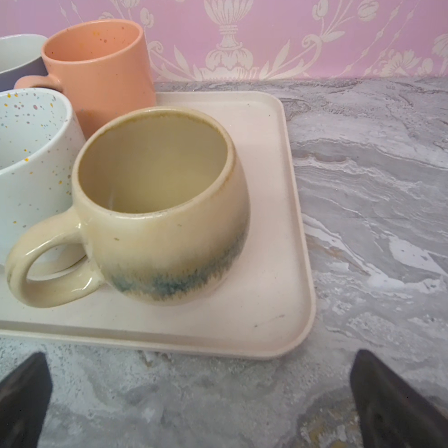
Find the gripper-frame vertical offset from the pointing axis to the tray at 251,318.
6.2 cm down.
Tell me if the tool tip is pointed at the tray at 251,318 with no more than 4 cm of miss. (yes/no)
No.
